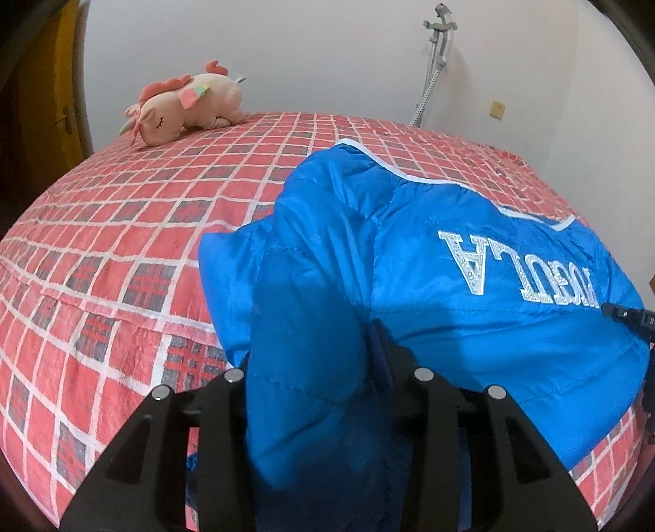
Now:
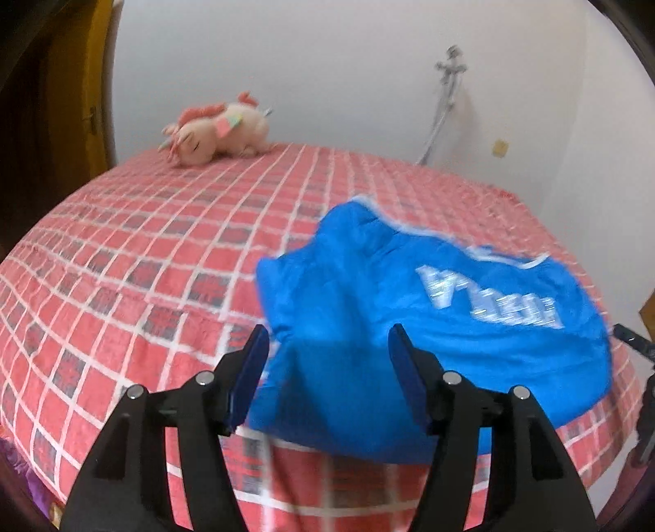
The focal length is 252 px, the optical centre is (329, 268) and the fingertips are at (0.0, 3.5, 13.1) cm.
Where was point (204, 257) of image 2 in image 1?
[149, 243]
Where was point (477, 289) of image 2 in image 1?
[517, 256]
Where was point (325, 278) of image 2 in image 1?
[294, 260]
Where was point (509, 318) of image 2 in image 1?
[559, 296]
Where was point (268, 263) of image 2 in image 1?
[213, 242]
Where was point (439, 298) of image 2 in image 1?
[474, 272]
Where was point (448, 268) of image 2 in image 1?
[477, 226]
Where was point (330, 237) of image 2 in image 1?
[299, 199]
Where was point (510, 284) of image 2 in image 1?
[548, 249]
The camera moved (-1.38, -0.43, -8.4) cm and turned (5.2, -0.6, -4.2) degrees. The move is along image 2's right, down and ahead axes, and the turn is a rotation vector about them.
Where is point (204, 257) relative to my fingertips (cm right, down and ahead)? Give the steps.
In image 1: (149, 243)
Lens distortion: too large to triangulate
Estimated depth ~ 27.6 cm
Right of the camera ~ -15.0 cm
Down from the camera ~ -1.4 cm
From the fingertips = (right, down, depth) - fingertips = (-15.0, -1.4, 27.6) - (0.0, 3.5, 13.1) = (-15.0, -4.9, 14.5) cm
Would the fingertips close on that exact spot? no
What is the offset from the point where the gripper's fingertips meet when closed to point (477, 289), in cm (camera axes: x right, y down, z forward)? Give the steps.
In image 1: (517, 256)
Lens distortion: too large to triangulate
Estimated depth ~ 23.4 cm
Right of the camera ~ 15.8 cm
Down from the camera ~ 2.2 cm
From the fingertips = (right, down, depth) - fingertips = (15.8, 2.2, 23.4) - (0.0, 3.5, 13.1) = (15.8, -1.3, 10.3) cm
Would the fingertips close on that exact spot? no
